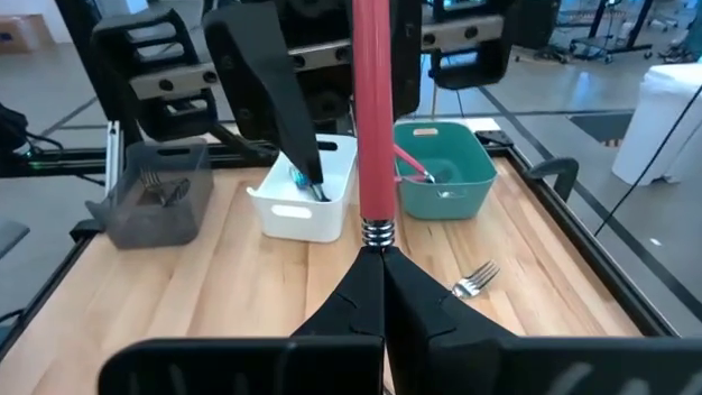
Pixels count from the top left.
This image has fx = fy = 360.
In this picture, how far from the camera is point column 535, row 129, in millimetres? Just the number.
2665
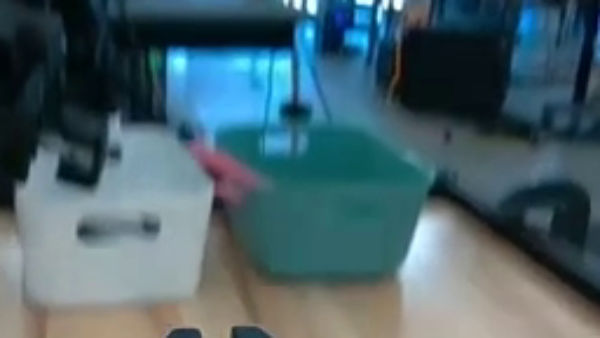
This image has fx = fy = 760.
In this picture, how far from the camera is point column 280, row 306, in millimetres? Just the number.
542
